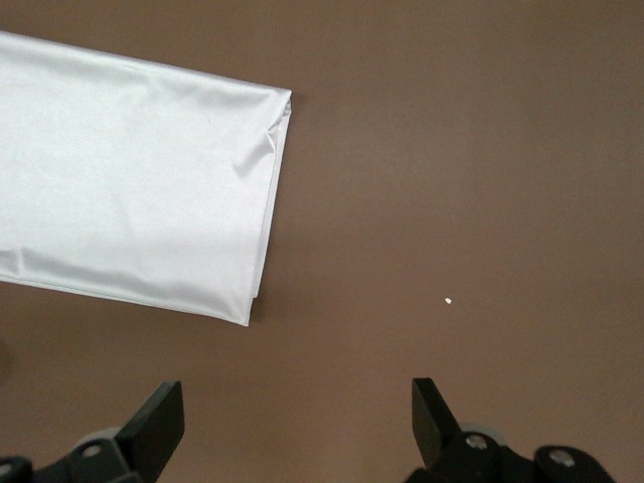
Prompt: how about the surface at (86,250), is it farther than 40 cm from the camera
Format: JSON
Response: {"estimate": true}

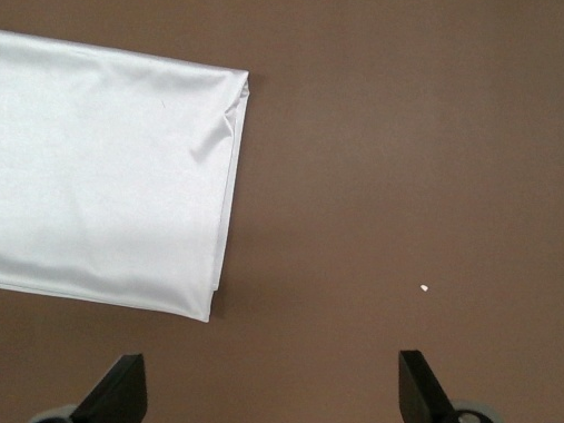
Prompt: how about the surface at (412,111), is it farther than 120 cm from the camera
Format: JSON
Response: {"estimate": false}

